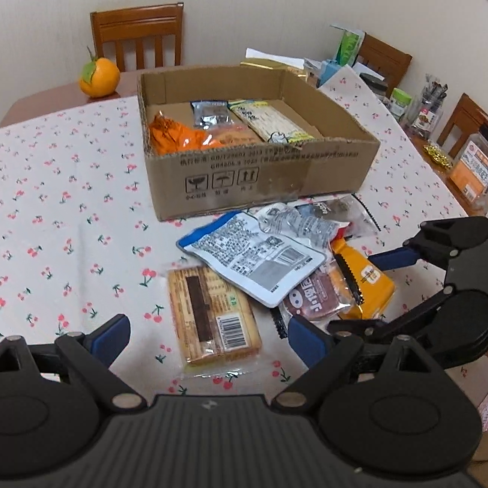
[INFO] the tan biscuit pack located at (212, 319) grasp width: 5.6 cm
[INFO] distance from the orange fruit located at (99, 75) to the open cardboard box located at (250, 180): 37.3 cm
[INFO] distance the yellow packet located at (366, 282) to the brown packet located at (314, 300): 5.3 cm
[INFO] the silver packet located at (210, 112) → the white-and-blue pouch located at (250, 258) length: 23.8 cm
